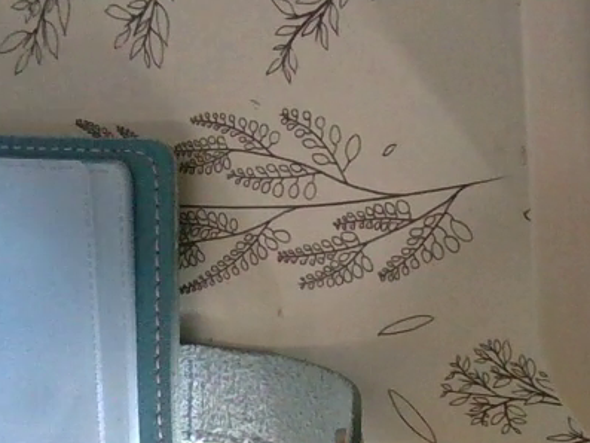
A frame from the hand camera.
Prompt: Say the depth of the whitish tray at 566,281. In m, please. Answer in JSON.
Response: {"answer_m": 0.062}

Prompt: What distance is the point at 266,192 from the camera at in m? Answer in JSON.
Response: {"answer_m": 0.114}

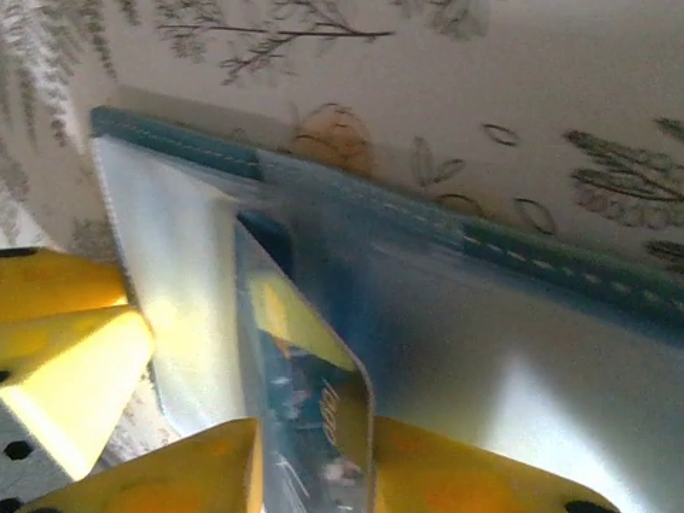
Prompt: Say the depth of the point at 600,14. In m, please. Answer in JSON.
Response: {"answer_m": 0.064}

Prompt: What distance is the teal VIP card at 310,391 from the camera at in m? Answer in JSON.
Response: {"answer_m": 0.094}

